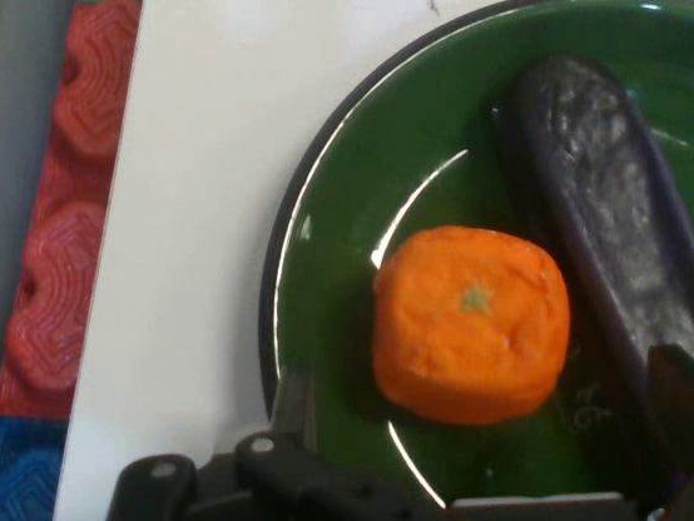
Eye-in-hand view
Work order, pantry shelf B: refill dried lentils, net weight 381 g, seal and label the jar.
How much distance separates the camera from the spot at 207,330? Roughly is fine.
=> 26cm
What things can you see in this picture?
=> A green plate holding a squarish orange object and a long dark purple one, on a white surface beside red and blue patterned material, with black gripper parts at the bottom.
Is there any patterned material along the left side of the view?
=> Yes, there is.
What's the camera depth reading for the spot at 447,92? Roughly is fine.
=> 26cm
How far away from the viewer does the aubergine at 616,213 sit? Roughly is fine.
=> 23cm
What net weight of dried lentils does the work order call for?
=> The work order calls for 381 g of dried lentils.
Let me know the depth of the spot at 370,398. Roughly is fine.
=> 25cm
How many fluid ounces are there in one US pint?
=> 16 fluid ounces
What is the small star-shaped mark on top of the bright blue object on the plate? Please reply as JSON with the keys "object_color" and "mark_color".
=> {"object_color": "orange, not bright blue", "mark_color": "greenish"}
